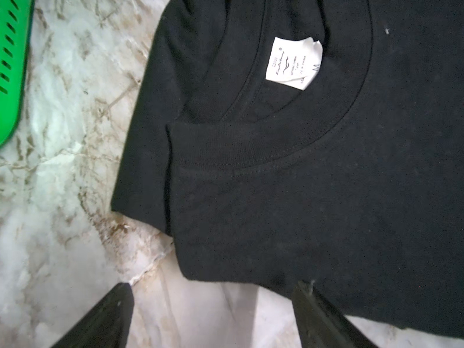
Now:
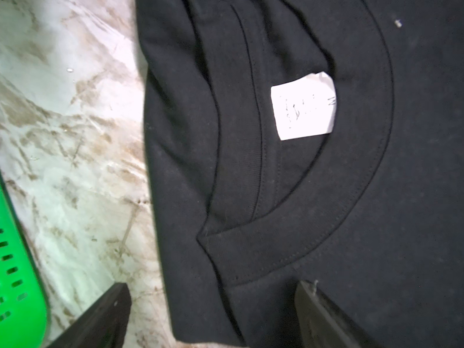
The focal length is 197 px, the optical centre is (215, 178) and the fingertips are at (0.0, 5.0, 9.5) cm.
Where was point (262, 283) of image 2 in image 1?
[204, 174]
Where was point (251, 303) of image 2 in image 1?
[188, 186]
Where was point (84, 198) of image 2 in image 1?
[94, 55]
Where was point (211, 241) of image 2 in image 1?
[177, 126]
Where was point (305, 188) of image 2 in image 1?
[269, 121]
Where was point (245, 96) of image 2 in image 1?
[252, 32]
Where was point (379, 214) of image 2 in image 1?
[318, 164]
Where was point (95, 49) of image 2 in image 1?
out of view
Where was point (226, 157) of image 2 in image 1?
[216, 67]
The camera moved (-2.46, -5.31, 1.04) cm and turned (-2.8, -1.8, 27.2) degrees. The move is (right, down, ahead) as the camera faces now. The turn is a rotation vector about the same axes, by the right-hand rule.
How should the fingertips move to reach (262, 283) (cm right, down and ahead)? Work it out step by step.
Same point in image 1: (204, 174)
Lens distortion: small
Without the rotation = (204, 174) rotated by (2.8, 1.8, -27.2) degrees = (207, 169)
Disparity in y = 169 - 283 = -114 px
Pixels from centre = 169 - 178 = -9 px
Depth = (focal length * move down - pixels from centre * move ahead) / disparity = (197 * (-5.31) - (-9) * 1.04) / (-114) = (-1046.07 - (-9.36)) / (-114) = -1036.71 / (-114) = 9.1 cm
Right of the camera ~ 2.2 cm
Down from the camera ~ 4.5 cm
From the fingertips = (right, down, depth) - fingertips = (2.2, 4.5, 9.1) - (0.0, 5.0, 9.5) = (2.2, -0.5, -0.4) cm
Would the fingertips close on that exact spot? maybe
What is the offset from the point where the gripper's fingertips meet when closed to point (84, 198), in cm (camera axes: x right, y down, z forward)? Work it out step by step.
Same point in image 1: (94, 55)
Lens distortion: small, but non-square pixels can throw off triangulation
Depth ~ 12.8 cm
Right of the camera = (x - centre x) * depth / focal length = (84 - 215) * 12.8 / 197 = -8.5 cm
Down from the camera = (y - centre y) * depth / focal length = (198 - 178) * 12.8 / 197 = 1.3 cm
From the fingertips = (right, down, depth) - fingertips = (-8.5, 1.3, 12.8) - (0.0, 5.0, 9.5) = (-8.5, -3.7, 3.3) cm
Would the fingertips close on that exact spot? no
